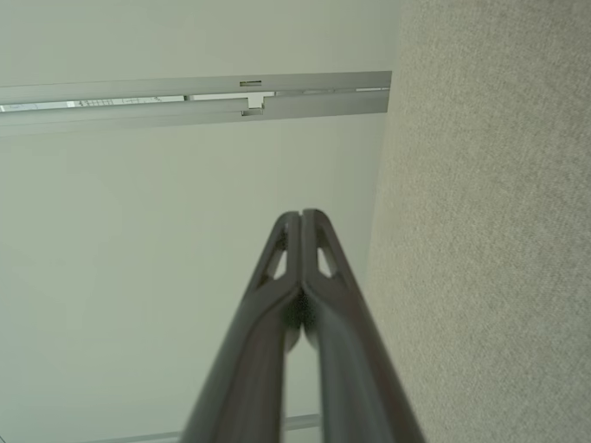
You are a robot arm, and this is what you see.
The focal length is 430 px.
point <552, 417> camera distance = 19 cm
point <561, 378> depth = 19 cm
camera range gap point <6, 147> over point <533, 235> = 38 cm
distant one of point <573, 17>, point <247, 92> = point <247, 92>
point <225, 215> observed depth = 69 cm
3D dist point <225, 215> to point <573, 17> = 59 cm
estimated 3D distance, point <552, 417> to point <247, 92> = 51 cm
